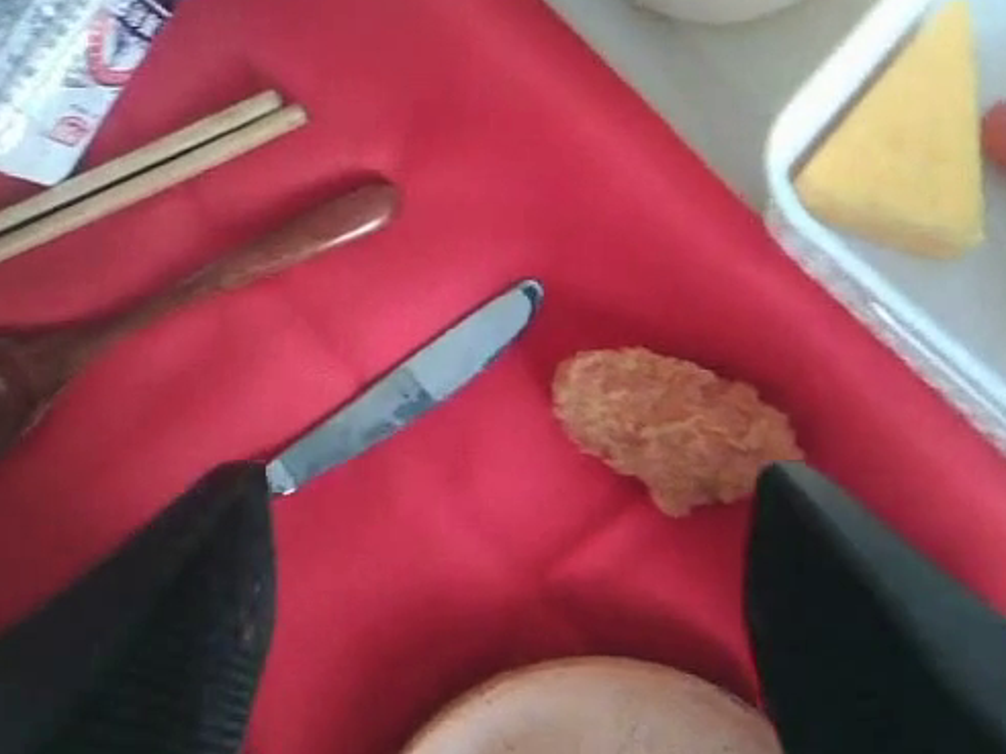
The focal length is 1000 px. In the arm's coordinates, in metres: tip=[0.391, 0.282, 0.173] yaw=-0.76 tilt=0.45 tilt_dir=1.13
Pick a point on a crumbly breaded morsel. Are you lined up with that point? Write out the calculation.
Crumbly breaded morsel: at (677, 428)
Going straight down, the gripper lands at: (586, 415)
Error right in the picture ~ 0.025 m
Error up in the picture ~ -0.002 m
Picture right, in the arm's axes = (cos(yaw), sin(yaw)) = (cos(-0.76), sin(-0.76)) = (0.725, -0.689)
Picture up, in the arm's axes = (-sin(yaw), cos(yaw)) = (0.689, 0.725)
Move = error right * picture right + error up * picture up = 0.025 * (0.725, -0.689) + (-0.002) * (0.689, 0.725) = (0.017, -0.019) m
Target = tip + move = (0.391, 0.282) + (0.017, -0.019) = (0.408, 0.263) m
Length of the move = sqrt(0.017**2 + (-0.019)**2) = 0.025 m
Lined up (within 0.02 m)? 0.025 >= 0.02, so no
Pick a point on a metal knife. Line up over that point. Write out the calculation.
Metal knife: at (440, 368)
Going straight down, the gripper lands at: (586, 415)
Error right in the picture ~ -0.046 m
Error up in the picture ~ 0.010 m
Picture right, in the arm's axes = (cos(yaw), sin(yaw)) = (cos(-0.76), sin(-0.76)) = (0.725, -0.689)
Picture up, in the arm's axes = (-sin(yaw), cos(yaw)) = (0.689, 0.725)
Move = error right * picture right + error up * picture up = -0.046 * (0.725, -0.689) + 0.010 * (0.689, 0.725) = (-0.026, 0.039) m
Target = tip + move = (0.391, 0.282) + (-0.026, 0.039) = (0.365, 0.321) m
Length of the move = sqrt((-0.026)**2 + 0.039**2) = 0.047 m
Lined up before the move (within 0.02 m)? 0.047 >= 0.02, so no
